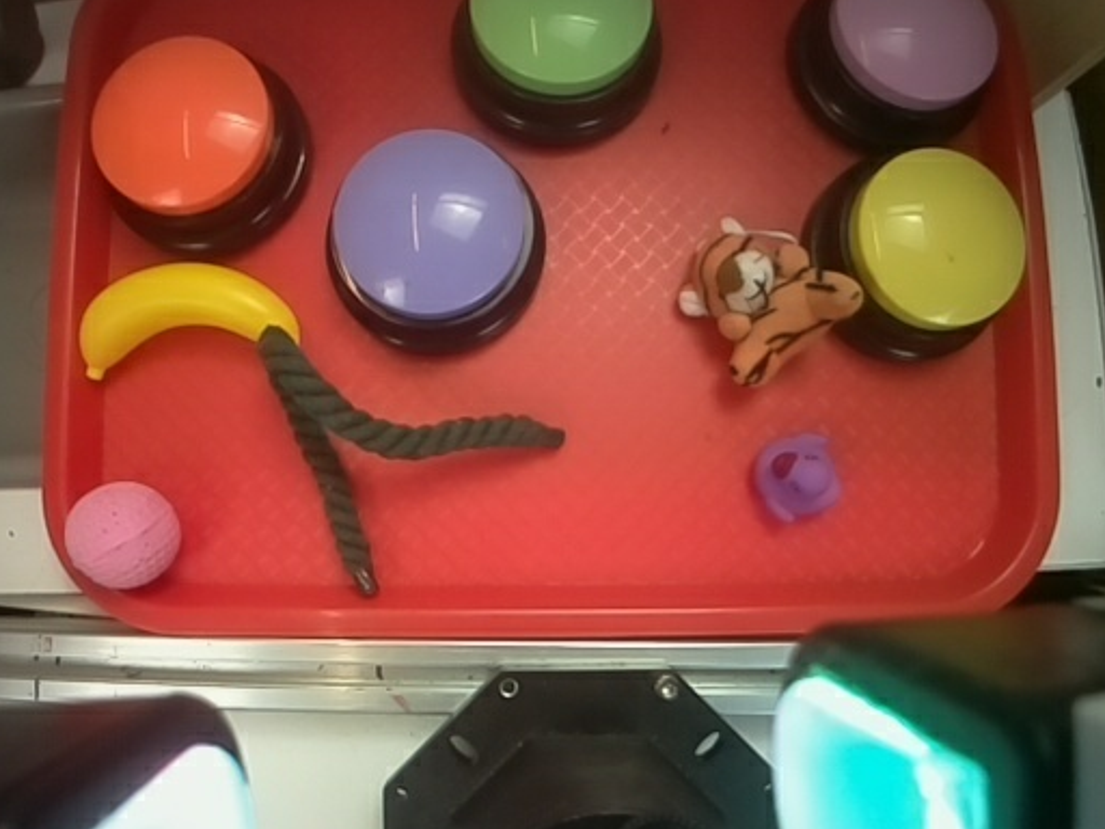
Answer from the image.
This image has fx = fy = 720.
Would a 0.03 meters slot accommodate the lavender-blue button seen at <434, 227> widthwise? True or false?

false

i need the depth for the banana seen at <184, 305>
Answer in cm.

27.5 centimeters

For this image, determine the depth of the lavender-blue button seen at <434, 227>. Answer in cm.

25.9 centimeters

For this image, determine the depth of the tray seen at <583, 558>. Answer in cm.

29.1 centimeters

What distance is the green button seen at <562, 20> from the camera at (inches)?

10.6 inches

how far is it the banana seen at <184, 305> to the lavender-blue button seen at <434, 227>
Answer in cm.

10.5 centimeters

